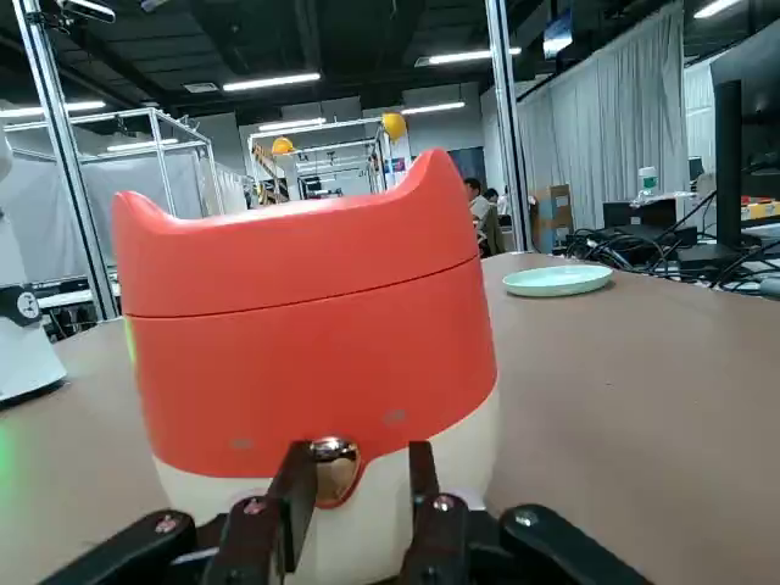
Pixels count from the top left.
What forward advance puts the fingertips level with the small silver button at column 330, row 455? Around 0.012 metres
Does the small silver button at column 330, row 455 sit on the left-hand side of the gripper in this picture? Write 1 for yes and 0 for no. 1
